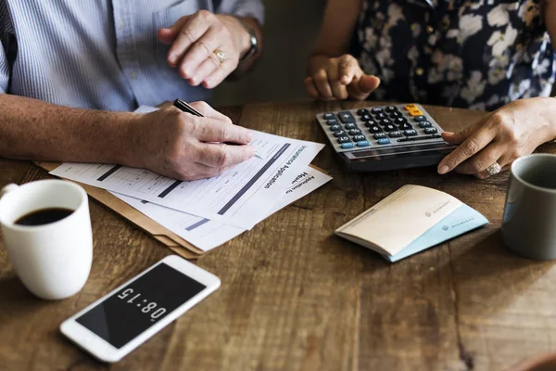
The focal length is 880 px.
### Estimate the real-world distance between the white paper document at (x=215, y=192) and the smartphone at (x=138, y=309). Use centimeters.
19.1cm

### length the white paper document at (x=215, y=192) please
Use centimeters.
27.5cm

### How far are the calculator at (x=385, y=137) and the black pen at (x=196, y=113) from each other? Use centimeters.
21.6cm

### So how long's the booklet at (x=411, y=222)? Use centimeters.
14.1cm

